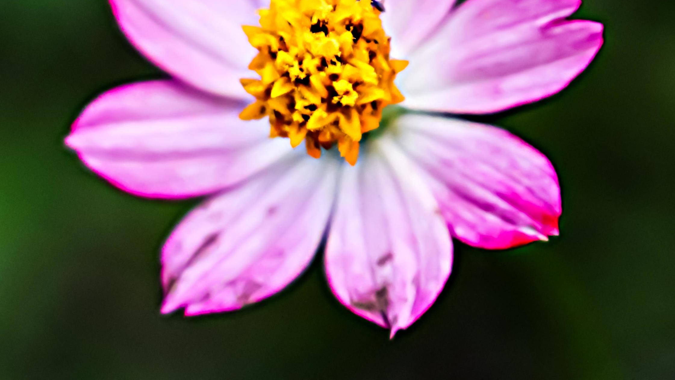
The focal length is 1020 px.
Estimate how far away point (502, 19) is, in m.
0.086
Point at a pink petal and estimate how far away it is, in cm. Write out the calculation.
Position in the image: (172, 141)
Endpoints: (71, 130), (290, 152)
Span in pixels = sqrt((290 - 71)**2 + (152 - 130)**2) = 220 px
Physical span ~ 1.9 cm
Distance from the camera = focal length * physical span / span in pixels = 1020 * 1.9 / 220 = 8.8 cm
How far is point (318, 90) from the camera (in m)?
0.084
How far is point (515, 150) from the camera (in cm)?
8.3
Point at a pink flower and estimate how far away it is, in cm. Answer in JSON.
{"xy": [340, 72], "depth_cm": 8.5}
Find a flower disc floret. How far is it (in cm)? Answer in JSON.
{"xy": [321, 68], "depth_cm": 8.5}
